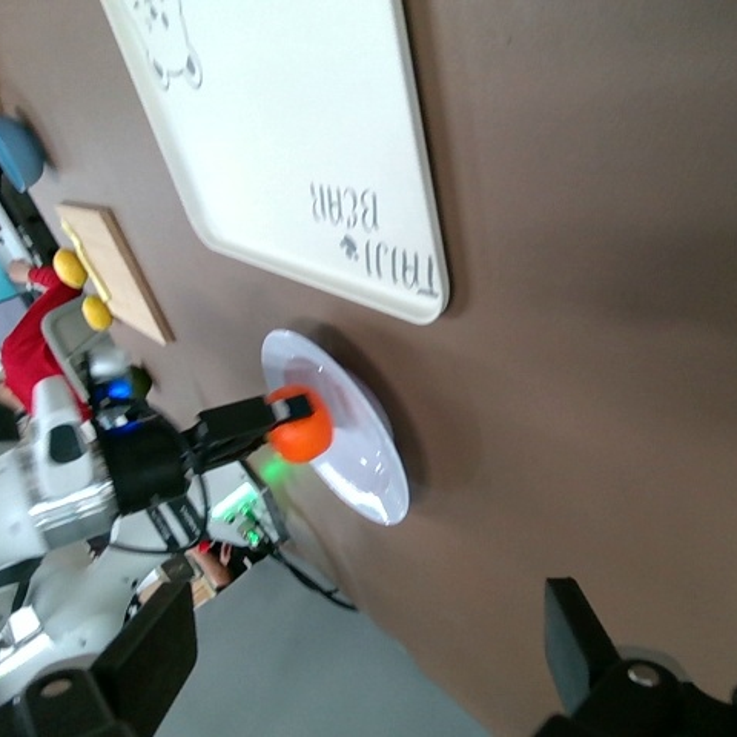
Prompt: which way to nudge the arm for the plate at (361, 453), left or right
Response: left

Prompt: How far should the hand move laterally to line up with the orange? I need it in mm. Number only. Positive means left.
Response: 89

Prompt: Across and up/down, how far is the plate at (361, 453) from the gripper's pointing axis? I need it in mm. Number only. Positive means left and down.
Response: [35, 76]

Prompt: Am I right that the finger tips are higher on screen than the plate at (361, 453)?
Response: no

